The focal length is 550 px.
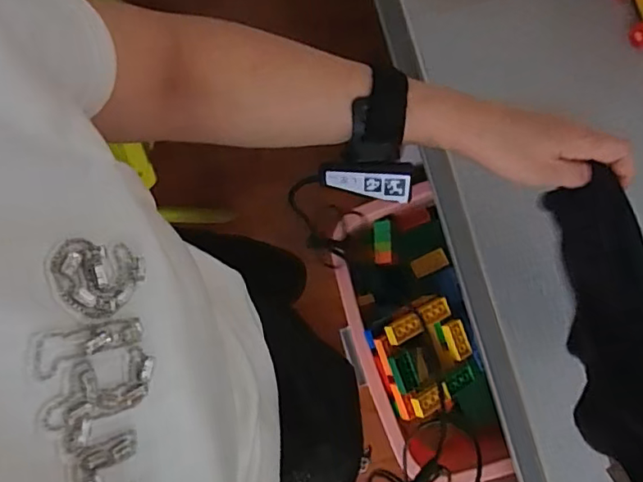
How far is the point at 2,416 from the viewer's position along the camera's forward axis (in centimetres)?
16.7

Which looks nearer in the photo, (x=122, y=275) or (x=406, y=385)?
(x=122, y=275)

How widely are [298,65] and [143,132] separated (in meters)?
0.109

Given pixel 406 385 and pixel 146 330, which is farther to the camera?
pixel 406 385

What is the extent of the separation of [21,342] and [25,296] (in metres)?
0.015

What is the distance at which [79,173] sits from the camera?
219 mm

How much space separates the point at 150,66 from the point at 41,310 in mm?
186

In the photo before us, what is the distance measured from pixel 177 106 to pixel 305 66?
0.276 feet

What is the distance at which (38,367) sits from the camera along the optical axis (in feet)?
0.594

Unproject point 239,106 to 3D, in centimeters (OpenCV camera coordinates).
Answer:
(-5.2, -8.6, 35.1)

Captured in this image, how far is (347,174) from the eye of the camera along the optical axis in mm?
400

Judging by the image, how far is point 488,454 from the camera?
0.943 m

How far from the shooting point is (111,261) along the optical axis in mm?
216

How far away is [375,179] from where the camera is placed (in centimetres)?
39.8

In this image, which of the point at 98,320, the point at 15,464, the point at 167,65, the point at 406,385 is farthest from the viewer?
the point at 406,385

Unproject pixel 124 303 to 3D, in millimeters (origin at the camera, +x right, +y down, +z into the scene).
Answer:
(-78, 25, 217)

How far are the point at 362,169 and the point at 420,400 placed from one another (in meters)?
0.596

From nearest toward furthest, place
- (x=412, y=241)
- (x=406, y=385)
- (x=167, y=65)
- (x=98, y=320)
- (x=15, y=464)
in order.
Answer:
(x=15, y=464) → (x=98, y=320) → (x=167, y=65) → (x=406, y=385) → (x=412, y=241)

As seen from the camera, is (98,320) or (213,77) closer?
(98,320)

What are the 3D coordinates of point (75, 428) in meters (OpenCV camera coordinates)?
(-0.087, 0.066, 0.195)

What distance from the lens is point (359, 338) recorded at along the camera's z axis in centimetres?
91.1

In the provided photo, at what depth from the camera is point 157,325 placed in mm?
232

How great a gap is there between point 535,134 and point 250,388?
0.253 m
